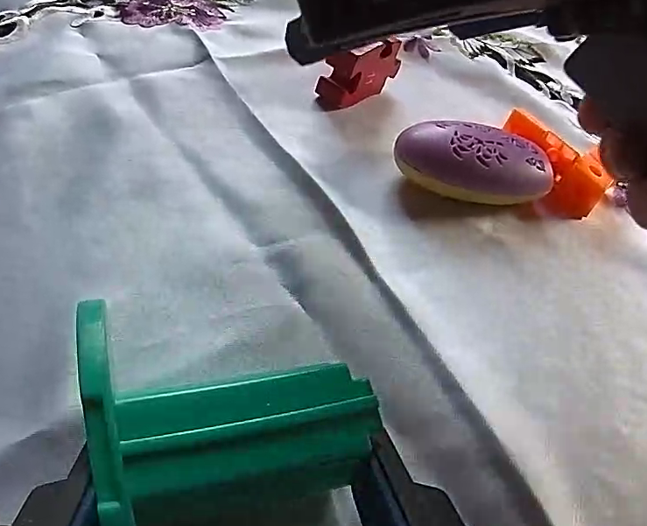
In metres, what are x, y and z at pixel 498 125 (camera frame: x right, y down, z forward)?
(0.097, -0.074, 0.277)

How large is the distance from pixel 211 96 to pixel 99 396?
6.69 inches

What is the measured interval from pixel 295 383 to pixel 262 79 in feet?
0.584

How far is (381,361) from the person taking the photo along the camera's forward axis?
159 mm

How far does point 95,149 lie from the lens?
188mm

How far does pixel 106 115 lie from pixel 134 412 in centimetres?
15.1

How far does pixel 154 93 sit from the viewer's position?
0.720ft

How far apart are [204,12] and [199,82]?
0.250 ft

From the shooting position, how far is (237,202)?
0.616 feet

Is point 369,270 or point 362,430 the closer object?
point 362,430

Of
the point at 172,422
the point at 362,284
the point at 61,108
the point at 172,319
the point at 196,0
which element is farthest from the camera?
the point at 196,0

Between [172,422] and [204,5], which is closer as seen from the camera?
[172,422]

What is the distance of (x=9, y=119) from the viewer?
188mm

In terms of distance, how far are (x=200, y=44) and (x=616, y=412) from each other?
248mm

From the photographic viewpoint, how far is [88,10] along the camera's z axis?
0.255m

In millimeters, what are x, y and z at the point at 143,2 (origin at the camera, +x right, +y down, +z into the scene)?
(-97, -152, 271)

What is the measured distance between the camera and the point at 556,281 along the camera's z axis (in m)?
0.205

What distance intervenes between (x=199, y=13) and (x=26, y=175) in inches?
6.11

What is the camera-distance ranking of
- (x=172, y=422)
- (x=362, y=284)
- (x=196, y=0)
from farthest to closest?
1. (x=196, y=0)
2. (x=362, y=284)
3. (x=172, y=422)

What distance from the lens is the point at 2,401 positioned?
12.0cm

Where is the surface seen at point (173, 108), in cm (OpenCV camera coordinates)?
(-6.2, -6.6, 21.5)

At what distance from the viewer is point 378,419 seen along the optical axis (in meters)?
0.107

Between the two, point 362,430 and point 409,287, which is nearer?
point 362,430
